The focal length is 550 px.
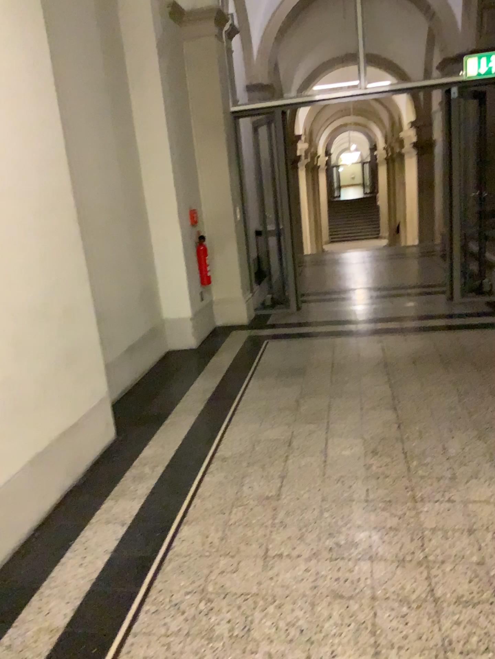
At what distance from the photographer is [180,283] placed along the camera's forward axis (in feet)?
16.4

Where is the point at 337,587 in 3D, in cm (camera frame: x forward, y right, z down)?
(196, 32, 91)

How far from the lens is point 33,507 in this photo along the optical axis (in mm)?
2503

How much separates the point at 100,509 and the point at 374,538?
1251 mm

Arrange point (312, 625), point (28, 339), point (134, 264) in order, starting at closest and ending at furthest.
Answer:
point (312, 625)
point (28, 339)
point (134, 264)

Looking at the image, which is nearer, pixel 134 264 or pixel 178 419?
pixel 178 419

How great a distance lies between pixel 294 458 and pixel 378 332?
2.35 metres

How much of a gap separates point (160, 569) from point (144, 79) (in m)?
3.96

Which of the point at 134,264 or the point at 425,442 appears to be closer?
the point at 425,442

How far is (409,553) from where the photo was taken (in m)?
2.09

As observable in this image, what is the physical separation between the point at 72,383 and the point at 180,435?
2.43ft

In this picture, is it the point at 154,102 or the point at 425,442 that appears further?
the point at 154,102

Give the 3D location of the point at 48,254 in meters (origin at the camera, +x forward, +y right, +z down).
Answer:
(2.76, -1.00, -0.38)

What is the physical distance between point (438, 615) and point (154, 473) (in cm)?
155

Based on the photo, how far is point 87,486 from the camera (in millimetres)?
2808

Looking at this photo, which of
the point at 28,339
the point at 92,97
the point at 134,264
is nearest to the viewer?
the point at 28,339

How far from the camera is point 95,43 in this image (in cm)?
398

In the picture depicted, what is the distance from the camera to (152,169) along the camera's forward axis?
15.6 feet

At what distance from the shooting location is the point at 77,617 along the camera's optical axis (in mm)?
1925

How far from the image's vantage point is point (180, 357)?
4.96 m

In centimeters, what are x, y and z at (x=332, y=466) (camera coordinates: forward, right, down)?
(279, 43, 69)

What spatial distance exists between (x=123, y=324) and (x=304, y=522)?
2517 millimetres

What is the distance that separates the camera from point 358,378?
3969 millimetres
